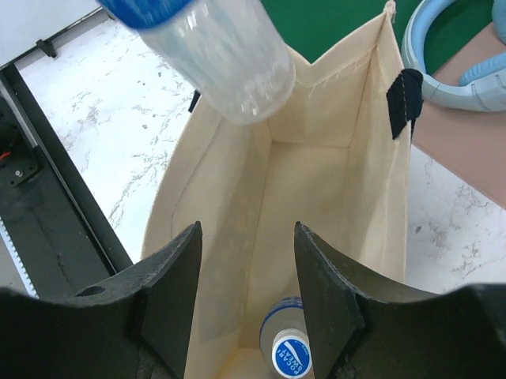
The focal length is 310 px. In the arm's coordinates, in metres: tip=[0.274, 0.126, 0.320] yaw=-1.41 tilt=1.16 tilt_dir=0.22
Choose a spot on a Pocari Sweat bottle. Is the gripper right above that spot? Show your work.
Pocari Sweat bottle: at (285, 350)
Spot straight below the gripper: (279, 266)
Error right in the picture ~ 0.013 m
Error up in the picture ~ -0.071 m
Picture right, in the arm's axes = (cos(yaw), sin(yaw)) = (cos(-1.41), sin(-1.41)) = (0.160, -0.987)
Picture up, in the arm's axes = (-sin(yaw), cos(yaw)) = (0.987, 0.160)
Move = error right * picture right + error up * picture up = 0.013 * (0.160, -0.987) + (-0.071) * (0.987, 0.160) = (-0.068, -0.024) m
Goal = tip + move = (0.274, 0.126) + (-0.068, -0.024) = (0.206, 0.102) m
Length of the move = sqrt((-0.068)**2 + (-0.024)**2) = 0.072 m
Lined up (within 0.02 m)? 0.072 >= 0.02, so no
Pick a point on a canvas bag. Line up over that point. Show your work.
Canvas bag: at (324, 165)
Spot straight below the gripper: (279, 266)
Error right in the picture ~ 0.072 m
Error up in the picture ~ 0.146 m
Picture right, in the arm's axes = (cos(yaw), sin(yaw)) = (cos(-1.41), sin(-1.41)) = (0.160, -0.987)
Picture up, in the arm's axes = (-sin(yaw), cos(yaw)) = (0.987, 0.160)
Move = error right * picture right + error up * picture up = 0.072 * (0.160, -0.987) + 0.146 * (0.987, 0.160) = (0.156, -0.048) m
Goal = tip + move = (0.274, 0.126) + (0.156, -0.048) = (0.430, 0.078) m
Length of the move = sqrt(0.156**2 + (-0.048)**2) = 0.163 m
Already lined up (within 0.02 m)? 0.163 >= 0.02, so no
